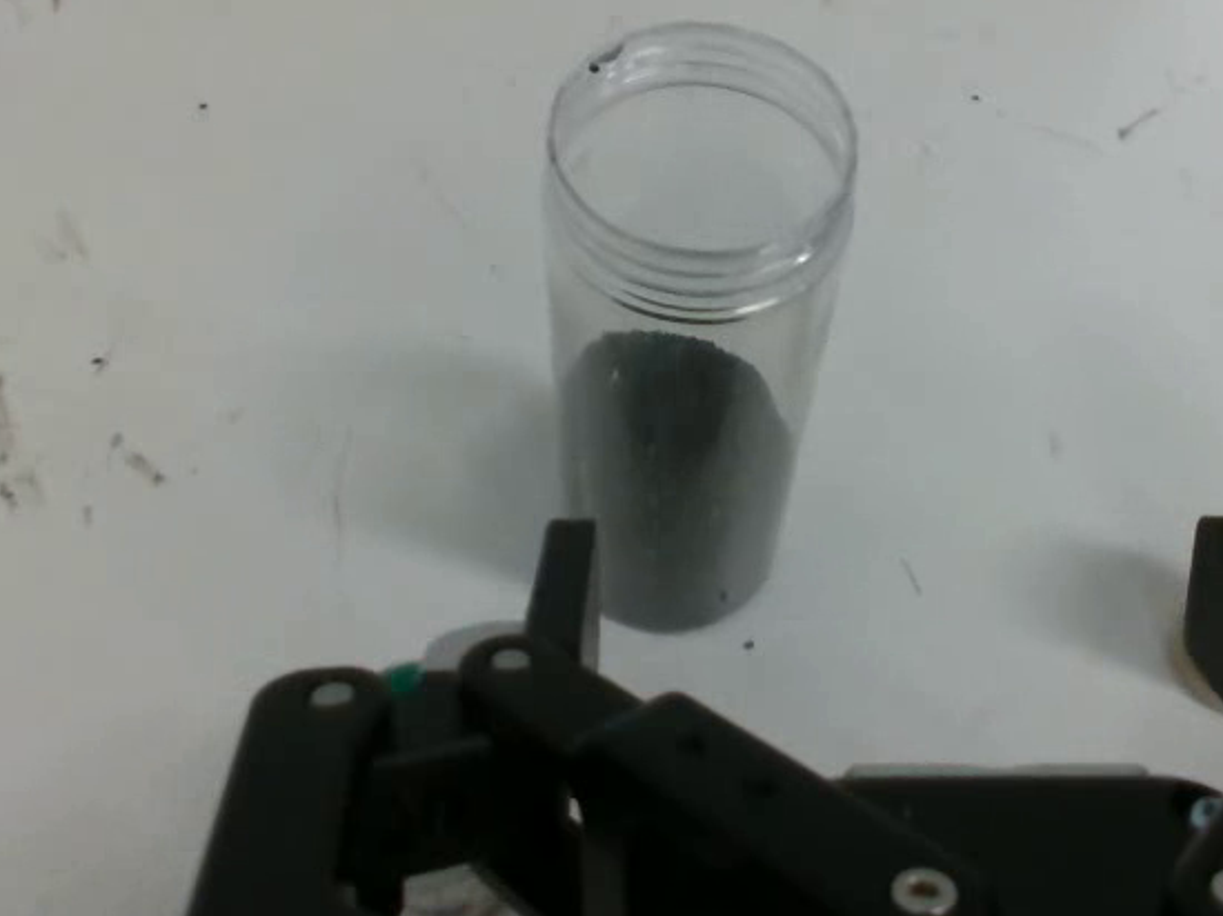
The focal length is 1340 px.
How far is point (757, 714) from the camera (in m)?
0.385
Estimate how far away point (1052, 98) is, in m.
0.515
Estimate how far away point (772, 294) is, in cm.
26.1
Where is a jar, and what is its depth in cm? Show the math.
Position in the image: (703, 150)
Edges: (552, 325), (828, 325)
Size in pixels = 828 - 552 = 276 px
Actual size ≈ 6.0 cm
Distance from the camera = focal length * actual size / size in pixels = 1340 * 6.0 / 276 = 29.1 cm
